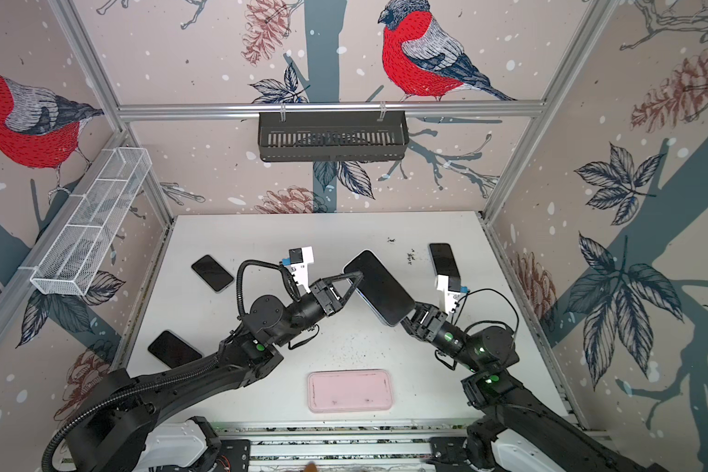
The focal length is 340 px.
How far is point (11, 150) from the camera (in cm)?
65.4
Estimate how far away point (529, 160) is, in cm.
106.6
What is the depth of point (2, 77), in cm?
63.7
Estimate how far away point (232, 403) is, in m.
0.84
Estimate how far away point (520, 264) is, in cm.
109.8
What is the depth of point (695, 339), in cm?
58.3
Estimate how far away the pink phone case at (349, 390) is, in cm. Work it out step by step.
Real size ≈ 20.5 cm
Edge pixels: (307, 391), (391, 388)
Size in the image = √((391 - 307)² + (391 - 388)²) = 84 px
Depth = focal length × real size / size in the image = 340 × 20.5 / 84 = 83.0 cm
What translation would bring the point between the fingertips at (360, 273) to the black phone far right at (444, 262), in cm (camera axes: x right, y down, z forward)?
34.5, 0.1, 45.6
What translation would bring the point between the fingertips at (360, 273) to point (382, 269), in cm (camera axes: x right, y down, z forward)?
4.5, -0.8, 0.3
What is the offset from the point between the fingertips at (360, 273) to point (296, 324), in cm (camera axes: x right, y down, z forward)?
-12.2, 9.1, -3.4
